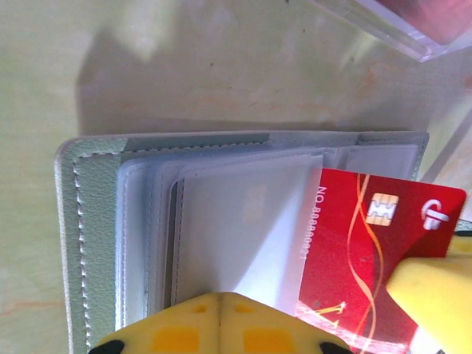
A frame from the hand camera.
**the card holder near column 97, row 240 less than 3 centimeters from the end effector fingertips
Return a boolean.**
false

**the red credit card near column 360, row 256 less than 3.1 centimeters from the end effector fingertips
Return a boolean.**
false

